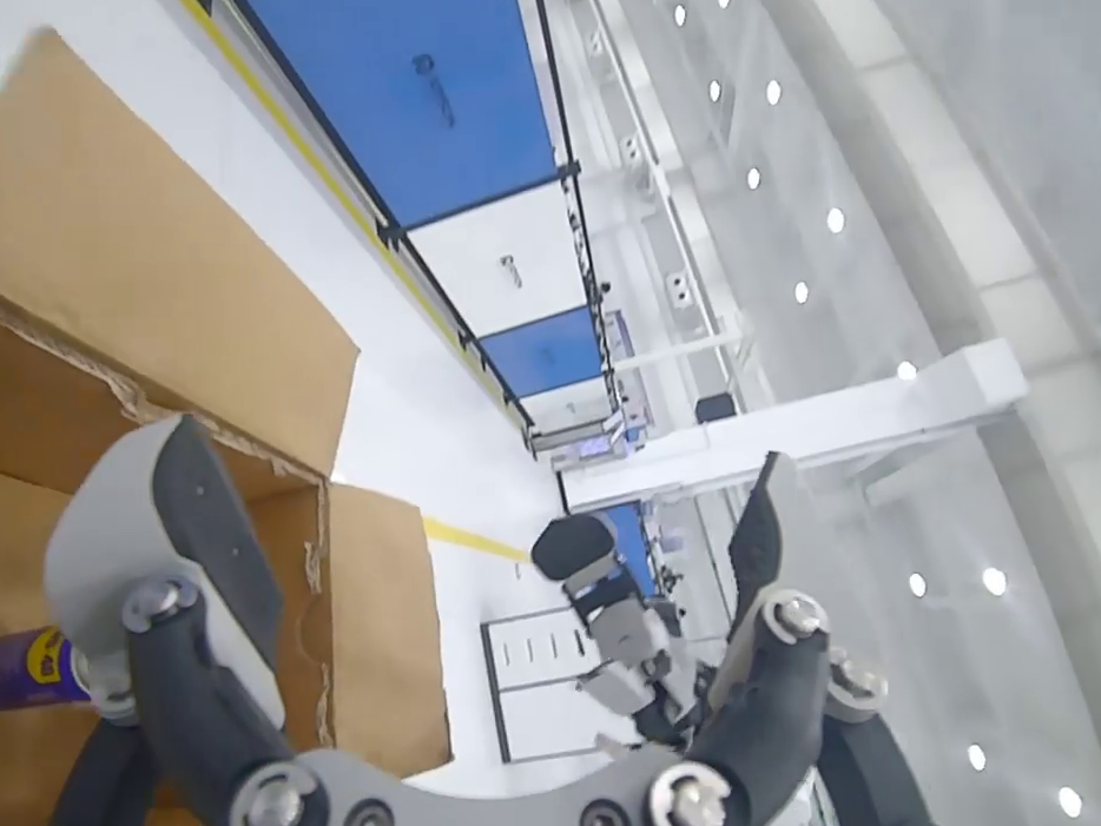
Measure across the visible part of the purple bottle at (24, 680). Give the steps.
Physical size ≈ 4.2 cm
Opposite edges: (19, 632), (27, 708)
Size in pixels = √((27 − 19)² + (708 − 632)²) = 76 px
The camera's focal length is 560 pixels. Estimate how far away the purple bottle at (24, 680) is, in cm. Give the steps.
Depth = focal length × physical size ÷ size in pixels = 560 × 4.2 ÷ 76 = 30.9 cm
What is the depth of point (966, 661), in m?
6.02
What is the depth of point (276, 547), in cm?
44.7
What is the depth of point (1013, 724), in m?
5.45
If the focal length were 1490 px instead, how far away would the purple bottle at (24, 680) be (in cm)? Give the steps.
Depth = focal length × physical size ÷ size in pixels = 1490 × 4.2 ÷ 76 = 82.3 cm
